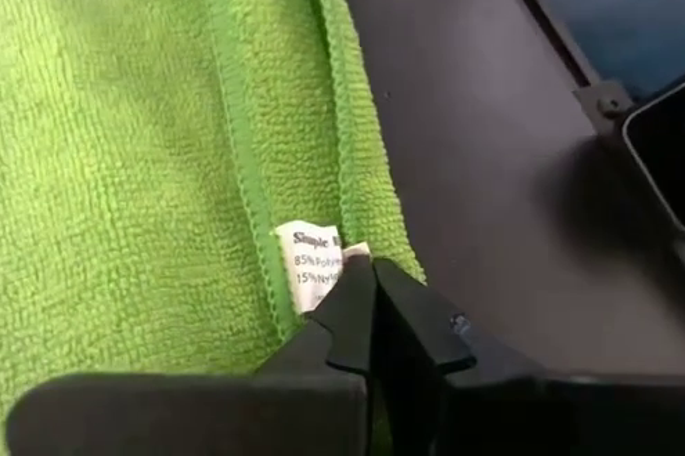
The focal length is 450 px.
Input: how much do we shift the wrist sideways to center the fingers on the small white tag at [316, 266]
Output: 1.3 cm to the left.
